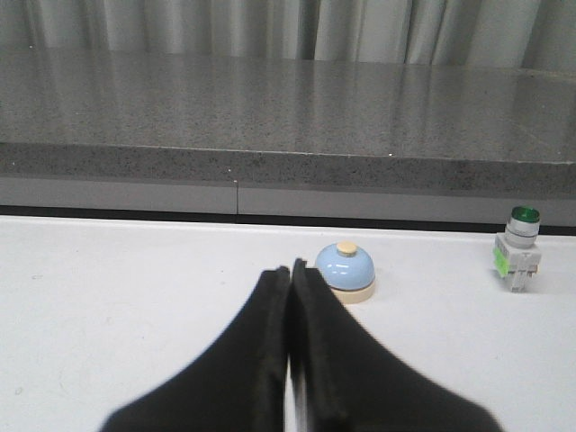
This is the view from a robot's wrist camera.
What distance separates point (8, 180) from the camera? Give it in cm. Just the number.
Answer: 51.9
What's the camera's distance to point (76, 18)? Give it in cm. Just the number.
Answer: 106.4
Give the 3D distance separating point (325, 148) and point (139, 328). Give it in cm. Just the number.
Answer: 27.4
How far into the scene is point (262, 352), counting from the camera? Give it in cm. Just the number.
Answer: 7.8
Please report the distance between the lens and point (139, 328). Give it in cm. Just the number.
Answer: 37.8
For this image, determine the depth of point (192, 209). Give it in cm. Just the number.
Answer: 54.1
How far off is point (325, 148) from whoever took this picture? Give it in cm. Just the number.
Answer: 51.3
